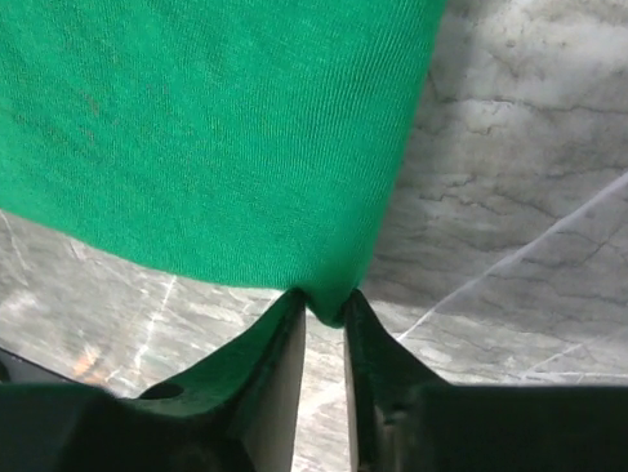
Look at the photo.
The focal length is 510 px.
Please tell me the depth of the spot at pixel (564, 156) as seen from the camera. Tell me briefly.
About 95 millimeters.
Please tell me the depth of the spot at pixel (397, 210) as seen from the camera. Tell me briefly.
About 124 millimeters.
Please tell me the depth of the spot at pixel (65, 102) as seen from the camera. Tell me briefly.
About 120 millimeters.
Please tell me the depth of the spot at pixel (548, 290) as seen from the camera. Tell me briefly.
About 122 millimeters.
